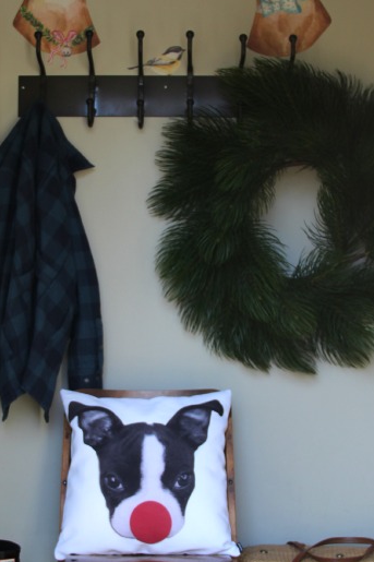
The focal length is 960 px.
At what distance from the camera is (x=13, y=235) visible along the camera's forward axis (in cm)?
283

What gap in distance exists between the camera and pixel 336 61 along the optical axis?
300 cm

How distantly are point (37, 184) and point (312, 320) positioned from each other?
35.4 inches

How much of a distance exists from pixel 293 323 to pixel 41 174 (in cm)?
86

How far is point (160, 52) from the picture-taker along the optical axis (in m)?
2.97

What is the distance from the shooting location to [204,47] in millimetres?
2979

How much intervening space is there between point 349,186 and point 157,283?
642mm

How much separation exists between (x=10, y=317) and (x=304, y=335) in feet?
2.83

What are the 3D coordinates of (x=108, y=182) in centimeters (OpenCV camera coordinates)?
(-24, -30, 296)

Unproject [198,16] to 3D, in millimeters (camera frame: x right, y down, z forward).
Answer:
(36, -814, 2985)

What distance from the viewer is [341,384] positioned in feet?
9.68

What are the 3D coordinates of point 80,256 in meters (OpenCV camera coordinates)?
(-0.32, -0.07, 2.87)

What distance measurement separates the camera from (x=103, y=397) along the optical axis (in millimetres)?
2748

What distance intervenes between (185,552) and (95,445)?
1.24 feet

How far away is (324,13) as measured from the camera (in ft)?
9.83

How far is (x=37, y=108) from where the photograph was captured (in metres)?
2.88

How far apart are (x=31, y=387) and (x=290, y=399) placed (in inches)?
31.1

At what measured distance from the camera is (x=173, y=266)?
2.88m
